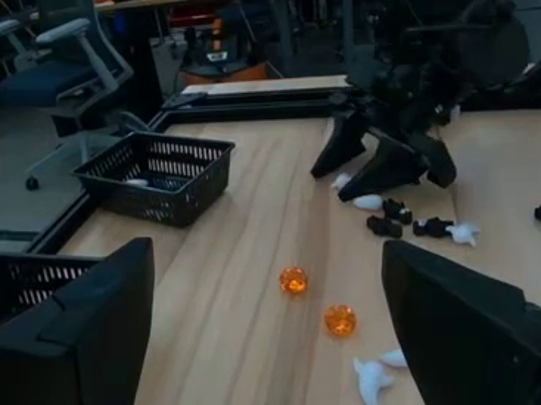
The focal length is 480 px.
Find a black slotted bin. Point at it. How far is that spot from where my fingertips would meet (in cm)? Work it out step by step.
Where the fingertips would meet: pixel (292, 265), depth ≈ 11.0 cm
Black slotted bin: pixel (180, 164), depth ≈ 57.4 cm
Forward = object depth − fingertip depth = 57.4 − 11.0 = 46.4 cm
Right of the fingertips ≈ -9.1 cm
Down from the fingertips ≈ -4.1 cm
Distance = √(forward² + right² + down²) = √(46.4² + (-9.1)² + (-4.1)²) = 47.5 cm
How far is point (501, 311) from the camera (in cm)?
7.5
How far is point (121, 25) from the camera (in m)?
3.300
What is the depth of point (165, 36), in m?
3.638
